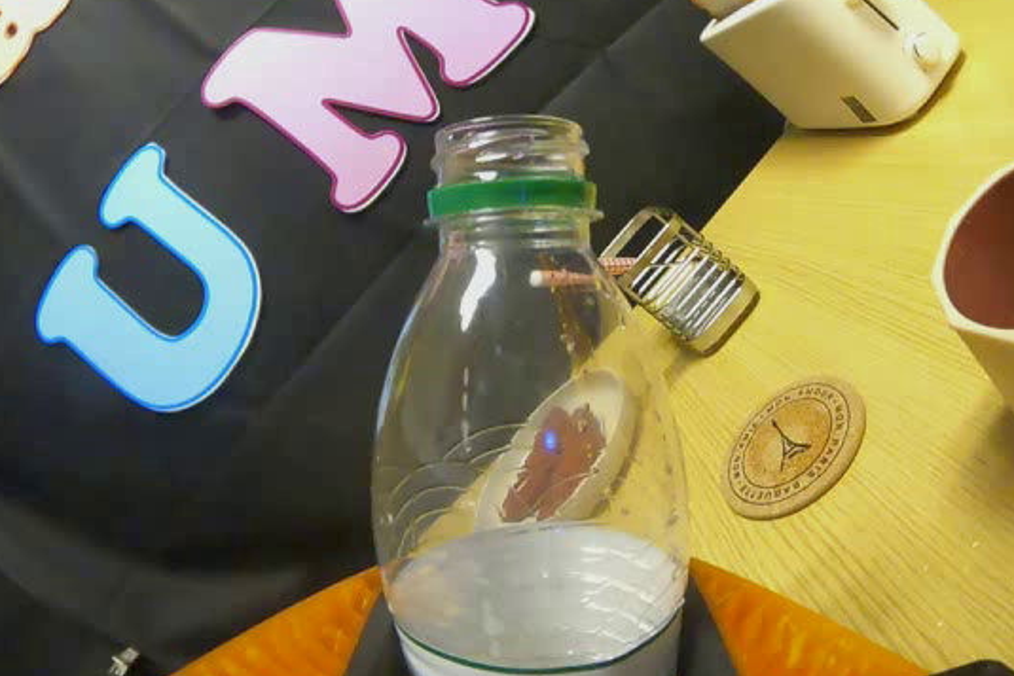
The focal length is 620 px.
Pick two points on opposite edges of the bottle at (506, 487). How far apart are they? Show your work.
Actual size ≈ 5.5 cm
Endpoints: (374, 493), (683, 480)
Apparent size = sqrt((683 - 374)^2 + (493 - 480)^2) = 309 px
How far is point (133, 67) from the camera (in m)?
0.604
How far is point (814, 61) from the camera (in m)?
0.433
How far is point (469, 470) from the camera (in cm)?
9.6
